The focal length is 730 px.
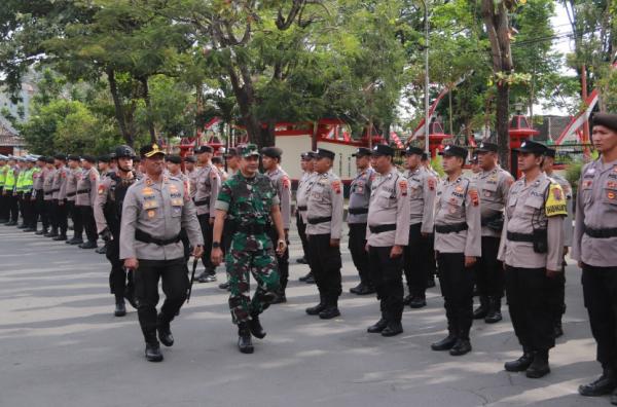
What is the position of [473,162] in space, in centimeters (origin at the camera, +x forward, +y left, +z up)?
(999, -226, 56)

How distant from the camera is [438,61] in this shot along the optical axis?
2984 cm

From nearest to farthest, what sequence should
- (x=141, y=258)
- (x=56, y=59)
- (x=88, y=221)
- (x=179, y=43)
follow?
(x=141, y=258) → (x=88, y=221) → (x=179, y=43) → (x=56, y=59)

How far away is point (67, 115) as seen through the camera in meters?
39.2

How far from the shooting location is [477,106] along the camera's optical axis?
3847cm

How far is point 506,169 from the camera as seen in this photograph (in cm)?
1182

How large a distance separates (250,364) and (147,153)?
209 centimetres

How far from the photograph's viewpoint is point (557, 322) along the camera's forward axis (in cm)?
729

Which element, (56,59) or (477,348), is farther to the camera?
(56,59)

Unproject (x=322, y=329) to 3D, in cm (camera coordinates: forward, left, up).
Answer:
(761, -15, -132)

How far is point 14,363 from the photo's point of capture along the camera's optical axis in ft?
20.7

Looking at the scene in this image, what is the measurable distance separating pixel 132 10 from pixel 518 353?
1715 centimetres

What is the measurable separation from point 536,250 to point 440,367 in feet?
4.20

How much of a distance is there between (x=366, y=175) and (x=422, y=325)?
2.51 metres

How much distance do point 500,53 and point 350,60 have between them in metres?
9.99

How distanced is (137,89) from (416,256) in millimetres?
22124

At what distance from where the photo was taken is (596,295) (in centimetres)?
543

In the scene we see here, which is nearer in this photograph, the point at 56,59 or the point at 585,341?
the point at 585,341

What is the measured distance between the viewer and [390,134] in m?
39.1

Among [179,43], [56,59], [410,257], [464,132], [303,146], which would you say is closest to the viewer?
[410,257]

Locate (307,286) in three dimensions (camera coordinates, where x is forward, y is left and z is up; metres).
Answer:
(10.44, 0.01, -1.19)

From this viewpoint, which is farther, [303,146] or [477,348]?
[303,146]

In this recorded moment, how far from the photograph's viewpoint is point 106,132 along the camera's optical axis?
34312 millimetres
